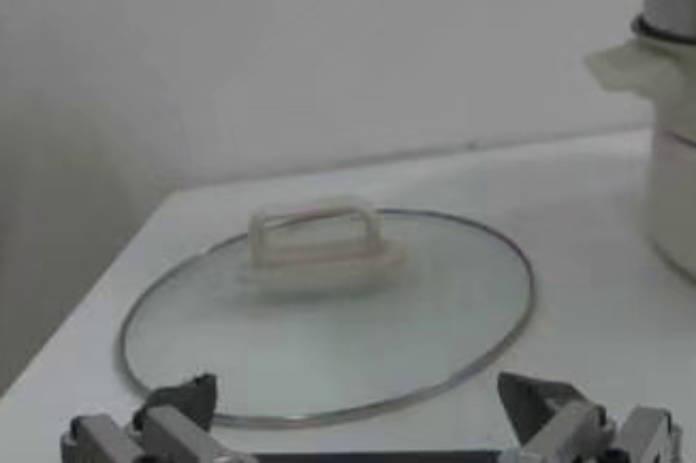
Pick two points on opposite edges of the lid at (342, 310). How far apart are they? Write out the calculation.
True size ≈ 28.2 cm
Edge pixels: (118, 343), (532, 283)
Apparent size = √((532 - 118)² + (343 - 283)²) = 418 px
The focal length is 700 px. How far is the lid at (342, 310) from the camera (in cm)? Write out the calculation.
Distance from the camera = focal length × true size / apparent size = 700 × 28.2 / 418 = 47.2 cm
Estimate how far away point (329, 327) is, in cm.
45.3
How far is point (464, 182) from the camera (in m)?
0.657
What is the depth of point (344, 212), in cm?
47.5
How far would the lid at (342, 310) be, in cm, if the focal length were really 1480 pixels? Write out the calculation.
Distance from the camera = focal length × true size / apparent size = 1480 × 28.2 / 418 = 99.8 cm
